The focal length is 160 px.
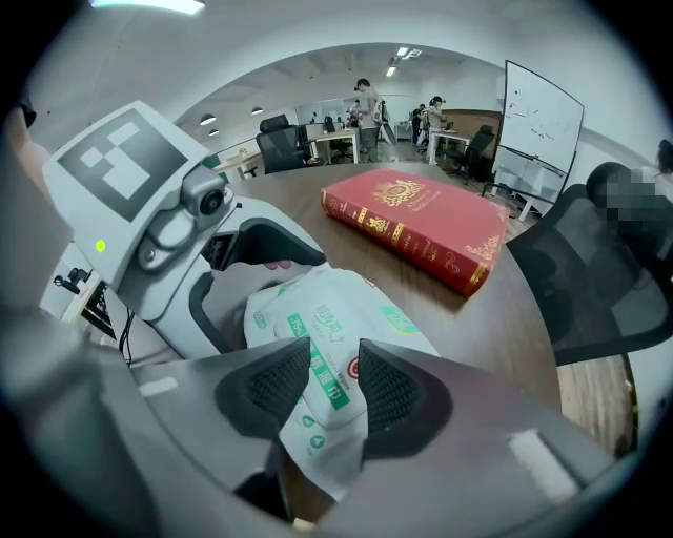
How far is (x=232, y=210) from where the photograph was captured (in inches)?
4.32

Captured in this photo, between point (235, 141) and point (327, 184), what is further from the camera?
point (235, 141)

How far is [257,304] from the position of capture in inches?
5.76

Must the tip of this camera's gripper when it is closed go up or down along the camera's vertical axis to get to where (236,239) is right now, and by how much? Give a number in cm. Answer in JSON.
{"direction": "up", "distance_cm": 7.3}

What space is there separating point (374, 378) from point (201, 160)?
17.6 centimetres

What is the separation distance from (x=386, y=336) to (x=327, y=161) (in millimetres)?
4135

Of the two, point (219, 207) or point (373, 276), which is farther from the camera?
point (373, 276)

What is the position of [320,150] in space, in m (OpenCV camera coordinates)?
(-0.317, -2.308, 2.855)

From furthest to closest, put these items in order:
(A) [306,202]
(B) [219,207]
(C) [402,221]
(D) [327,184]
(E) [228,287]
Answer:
(D) [327,184], (A) [306,202], (E) [228,287], (C) [402,221], (B) [219,207]

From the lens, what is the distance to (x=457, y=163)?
7.792 feet

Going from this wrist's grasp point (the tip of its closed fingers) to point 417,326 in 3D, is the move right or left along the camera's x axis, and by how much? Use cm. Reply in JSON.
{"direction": "right", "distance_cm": 8.8}

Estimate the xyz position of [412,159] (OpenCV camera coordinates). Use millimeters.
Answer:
(1892, -2552, 3263)

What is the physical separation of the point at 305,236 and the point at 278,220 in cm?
3.2

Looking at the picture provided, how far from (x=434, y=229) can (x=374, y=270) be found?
8.7 centimetres

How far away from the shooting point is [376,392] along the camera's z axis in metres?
0.081

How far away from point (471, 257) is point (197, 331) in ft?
0.736

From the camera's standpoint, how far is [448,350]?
0.387 ft

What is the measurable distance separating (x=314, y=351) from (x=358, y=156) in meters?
3.263

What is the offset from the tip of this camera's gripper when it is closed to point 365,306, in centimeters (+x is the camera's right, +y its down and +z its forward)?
(3.2, -1.6, 2.4)

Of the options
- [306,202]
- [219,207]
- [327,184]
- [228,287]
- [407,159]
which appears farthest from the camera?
[407,159]

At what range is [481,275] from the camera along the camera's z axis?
0.120 m

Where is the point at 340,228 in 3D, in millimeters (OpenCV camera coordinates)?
(8, -60, 270)

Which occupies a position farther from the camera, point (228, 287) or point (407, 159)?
point (407, 159)

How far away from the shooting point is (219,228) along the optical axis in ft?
0.328

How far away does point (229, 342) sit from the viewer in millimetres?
152

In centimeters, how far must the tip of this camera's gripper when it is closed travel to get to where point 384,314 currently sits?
5.1

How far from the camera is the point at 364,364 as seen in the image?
98 millimetres
